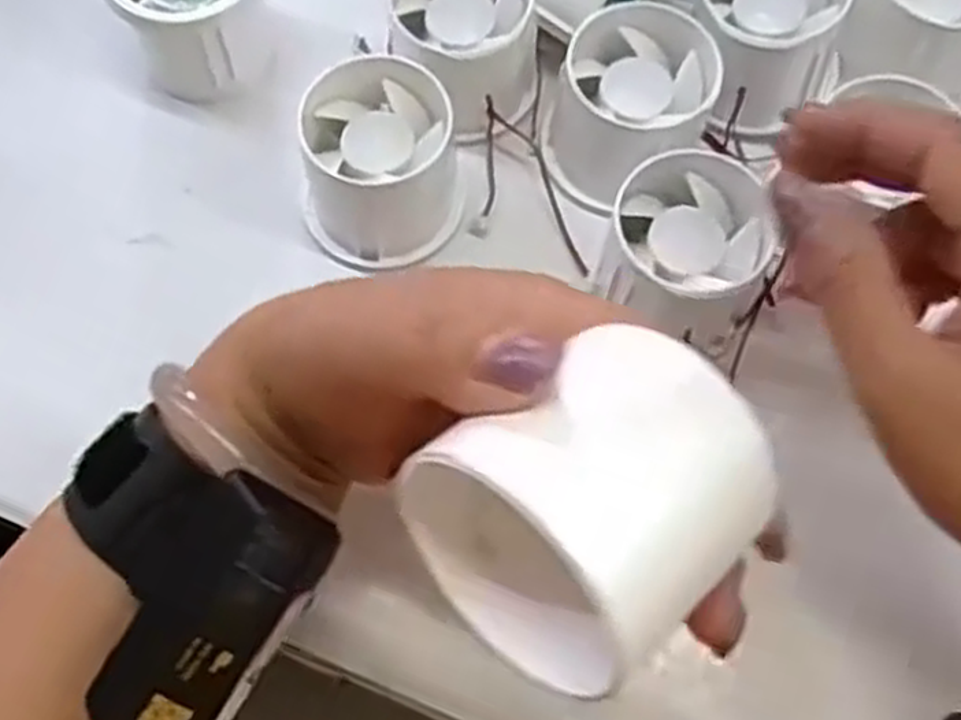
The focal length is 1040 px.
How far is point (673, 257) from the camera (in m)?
0.322
